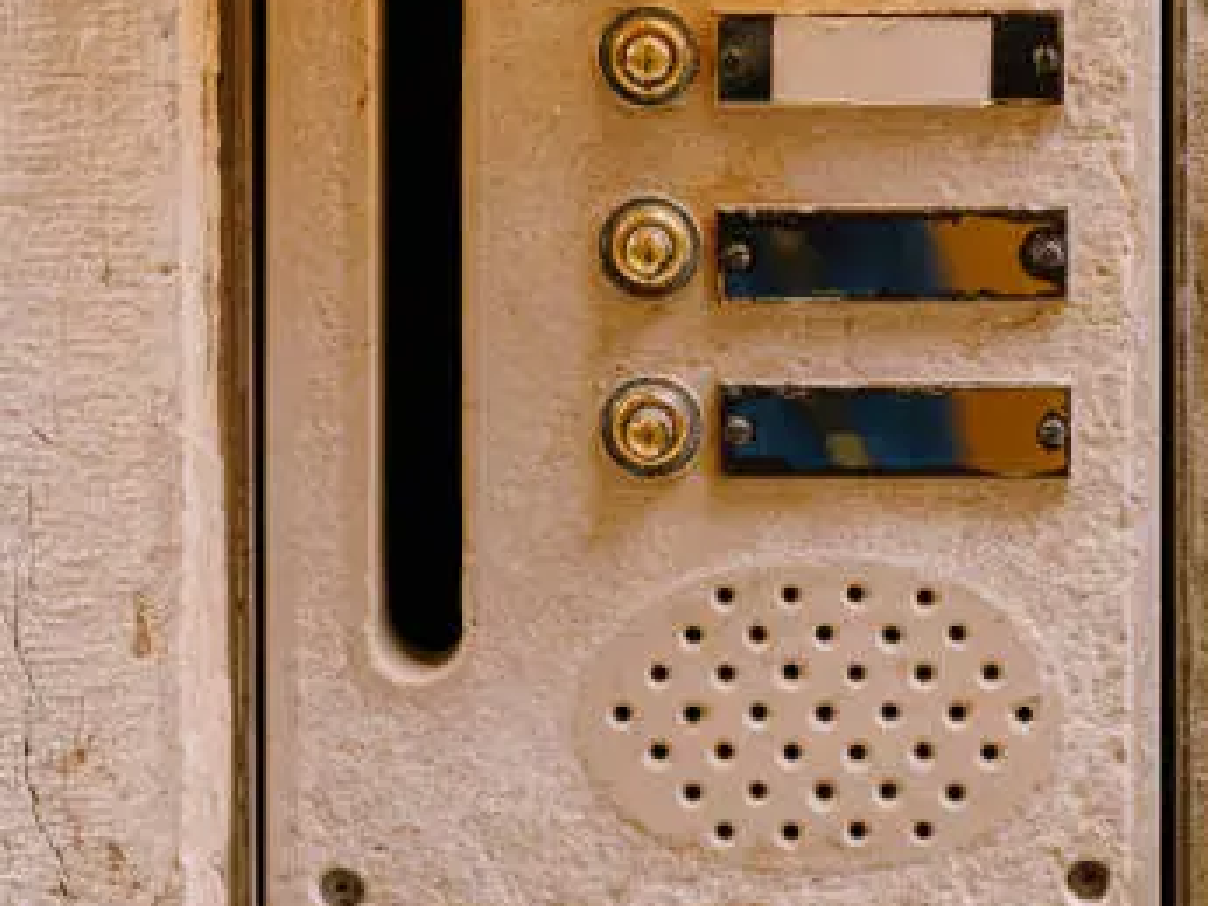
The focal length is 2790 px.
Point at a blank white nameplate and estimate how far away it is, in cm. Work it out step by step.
Position in the image: (887, 61)
Edges: (719, 61), (1059, 57)
Span in the image = sqrt((1059 - 719)**2 + (61 - 57)**2) = 340 px
Real span ~ 8.0 cm
Distance from the camera = focal length * real span / span in the image = 2790 * 8.0 / 340 = 65.6 cm
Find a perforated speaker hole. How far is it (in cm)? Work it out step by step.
Position in the image: (817, 715)
Edges: (582, 715), (1052, 711)
Span in the image = sqrt((1052 - 582)**2 + (715 - 711)**2) = 470 px
Real span ~ 11.1 cm
Distance from the camera = focal length * real span / span in the image = 2790 * 11.1 / 470 = 65.9 cm
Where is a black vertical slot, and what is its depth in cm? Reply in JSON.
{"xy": [425, 187], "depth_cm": 68.3}
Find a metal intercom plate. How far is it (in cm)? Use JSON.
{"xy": [642, 194], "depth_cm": 66.0}
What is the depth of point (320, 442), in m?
0.664
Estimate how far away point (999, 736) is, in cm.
66.3
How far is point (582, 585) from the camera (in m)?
0.662
